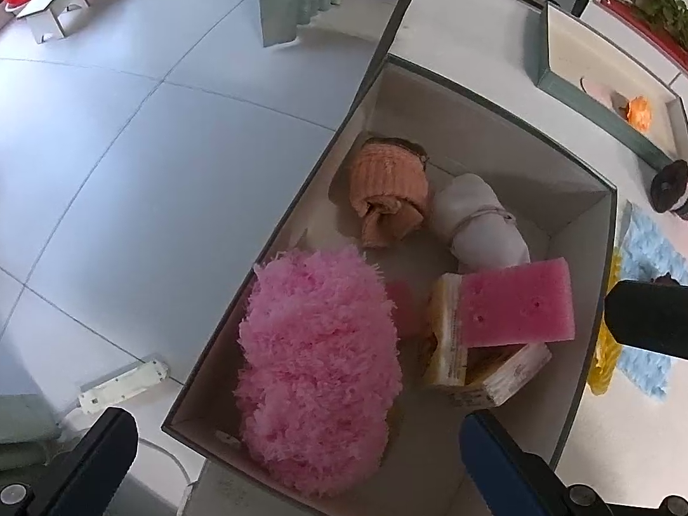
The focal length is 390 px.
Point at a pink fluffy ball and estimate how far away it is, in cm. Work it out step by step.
Position in the image: (319, 384)
Edge pixels: (239, 378), (399, 367)
Span in pixels = √((399 − 239)² + (378 − 367)²) = 160 px
Physical span ≈ 7.7 cm
Depth = focal length × physical span ÷ span in pixels = 390 × 7.7 ÷ 160 = 18.8 cm
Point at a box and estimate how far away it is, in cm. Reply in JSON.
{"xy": [421, 510], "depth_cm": 25.2}
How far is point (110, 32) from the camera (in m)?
1.130
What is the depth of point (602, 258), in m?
0.212
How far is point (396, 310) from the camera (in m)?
0.266
